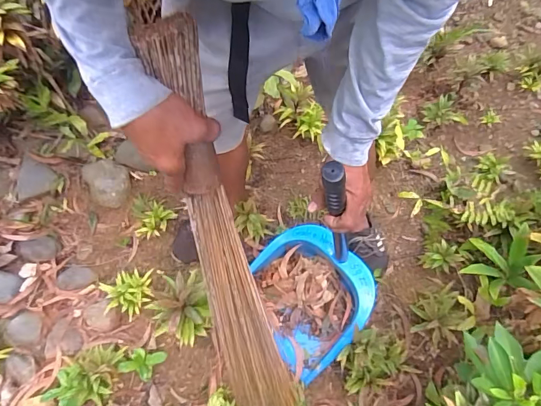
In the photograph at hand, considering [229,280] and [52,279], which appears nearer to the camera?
[229,280]

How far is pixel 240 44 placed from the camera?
0.533 m

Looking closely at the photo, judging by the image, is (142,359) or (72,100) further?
(72,100)

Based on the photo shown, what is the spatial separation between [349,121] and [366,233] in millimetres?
602

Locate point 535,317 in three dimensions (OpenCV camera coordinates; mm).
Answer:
(409, 177, 601)

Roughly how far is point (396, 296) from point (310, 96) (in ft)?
2.079

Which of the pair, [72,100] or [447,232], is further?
[72,100]

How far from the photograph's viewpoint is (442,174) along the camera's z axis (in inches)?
47.21

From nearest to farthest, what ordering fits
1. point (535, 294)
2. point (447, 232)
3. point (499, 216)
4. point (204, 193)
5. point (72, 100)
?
point (204, 193) → point (535, 294) → point (499, 216) → point (447, 232) → point (72, 100)

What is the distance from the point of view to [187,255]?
112.7 cm

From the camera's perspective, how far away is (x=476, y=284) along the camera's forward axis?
3.375ft

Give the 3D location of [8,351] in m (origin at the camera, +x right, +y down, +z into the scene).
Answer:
(-0.601, 0.341, 1.032)

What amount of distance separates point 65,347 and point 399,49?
3.267 feet

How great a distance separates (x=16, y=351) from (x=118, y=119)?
2.882 ft

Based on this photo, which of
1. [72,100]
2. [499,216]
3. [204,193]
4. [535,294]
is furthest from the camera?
[72,100]

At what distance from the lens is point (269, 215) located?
116.8 centimetres

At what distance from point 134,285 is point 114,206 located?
265 millimetres

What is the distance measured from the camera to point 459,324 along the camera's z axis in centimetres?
89.2

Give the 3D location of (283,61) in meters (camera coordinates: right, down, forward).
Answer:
(0.020, -0.208, 0.585)

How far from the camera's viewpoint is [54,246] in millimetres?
1185

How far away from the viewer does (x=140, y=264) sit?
112.7 centimetres

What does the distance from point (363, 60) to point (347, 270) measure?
0.592 meters

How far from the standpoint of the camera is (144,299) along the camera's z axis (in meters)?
1.053
